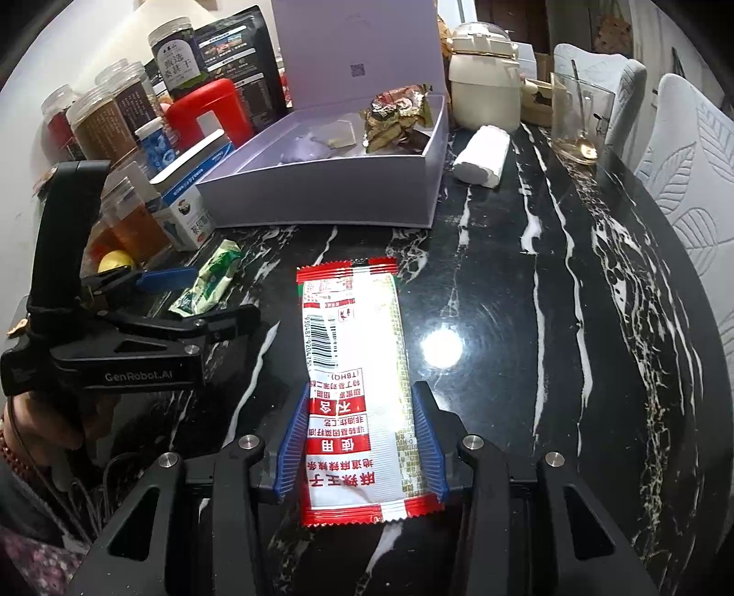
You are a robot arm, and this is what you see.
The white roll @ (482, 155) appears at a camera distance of 22cm.
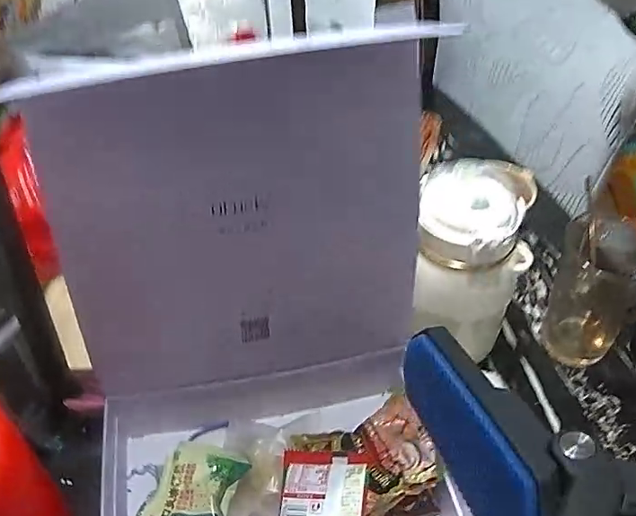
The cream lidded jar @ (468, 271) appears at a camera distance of 38cm.
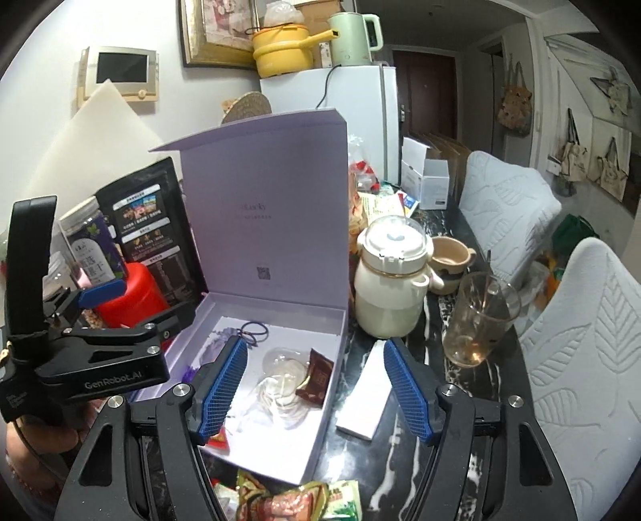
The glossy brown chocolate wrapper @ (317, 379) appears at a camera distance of 28cm.
